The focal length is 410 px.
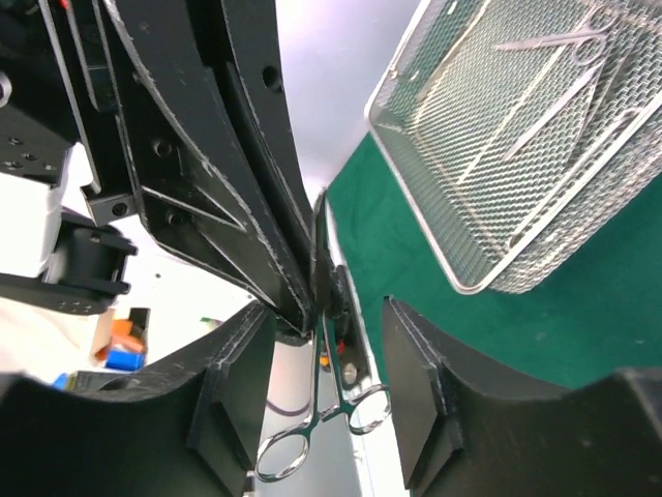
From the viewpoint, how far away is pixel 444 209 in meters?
0.447

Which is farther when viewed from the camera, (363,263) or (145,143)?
(363,263)

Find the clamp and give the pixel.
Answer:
(329,399)

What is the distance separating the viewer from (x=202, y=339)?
99 mm

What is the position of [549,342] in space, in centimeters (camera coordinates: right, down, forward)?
(18.1, 7.8, 33.1)

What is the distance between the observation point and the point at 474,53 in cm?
48.1

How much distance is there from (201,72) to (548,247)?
0.302 metres

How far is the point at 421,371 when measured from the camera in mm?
87

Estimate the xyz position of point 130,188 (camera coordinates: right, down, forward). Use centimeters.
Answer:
(-7.8, -2.3, 15.9)

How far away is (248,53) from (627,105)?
1.047ft

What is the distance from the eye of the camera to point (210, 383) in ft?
0.240

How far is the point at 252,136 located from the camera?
0.411 feet

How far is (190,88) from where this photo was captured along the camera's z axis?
0.115m

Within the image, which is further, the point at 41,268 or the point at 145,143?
the point at 41,268

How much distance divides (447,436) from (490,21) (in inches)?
20.39

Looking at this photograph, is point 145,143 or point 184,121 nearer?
point 184,121

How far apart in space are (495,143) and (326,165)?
1.345 ft

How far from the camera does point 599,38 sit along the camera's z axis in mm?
339
